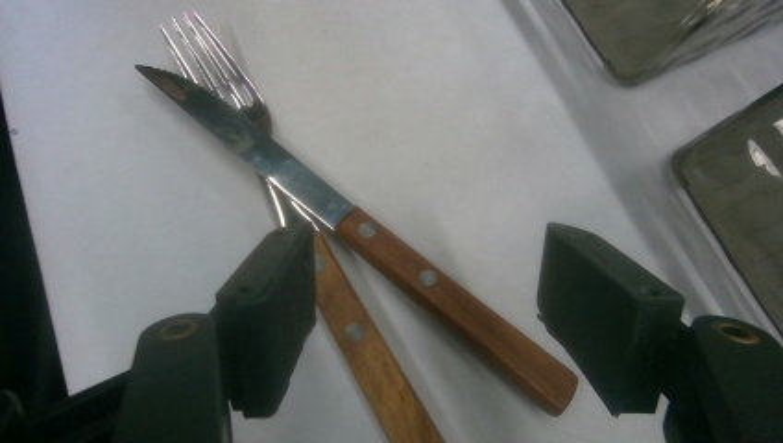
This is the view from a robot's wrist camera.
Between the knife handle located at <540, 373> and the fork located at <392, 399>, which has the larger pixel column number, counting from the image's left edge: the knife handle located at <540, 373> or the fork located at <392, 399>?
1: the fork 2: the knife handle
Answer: 2
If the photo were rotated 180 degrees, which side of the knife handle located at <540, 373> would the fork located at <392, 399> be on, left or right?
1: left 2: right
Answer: 2
